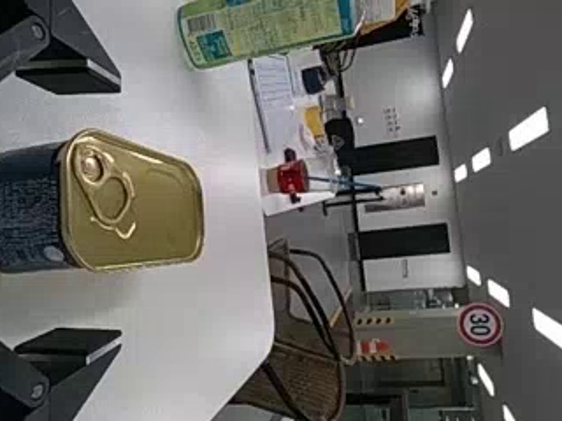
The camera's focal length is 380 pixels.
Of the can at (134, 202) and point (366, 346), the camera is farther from point (366, 346).
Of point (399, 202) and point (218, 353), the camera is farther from point (399, 202).
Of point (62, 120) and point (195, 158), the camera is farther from point (195, 158).
